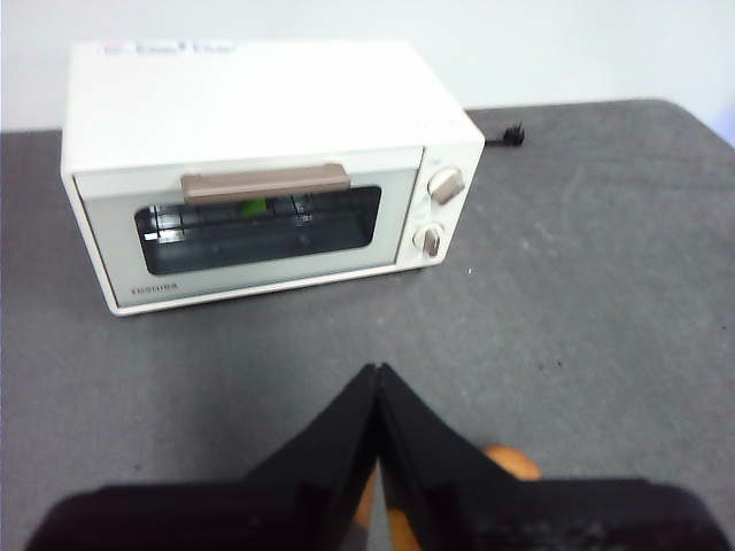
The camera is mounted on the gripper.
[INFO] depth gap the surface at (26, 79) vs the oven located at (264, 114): 22cm
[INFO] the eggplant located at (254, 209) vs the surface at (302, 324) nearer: the eggplant located at (254, 209)
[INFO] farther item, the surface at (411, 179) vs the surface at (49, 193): the surface at (49, 193)
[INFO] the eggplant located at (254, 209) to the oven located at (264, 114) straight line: 9cm
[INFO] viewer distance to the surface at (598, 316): 64cm
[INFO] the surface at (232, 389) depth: 51cm
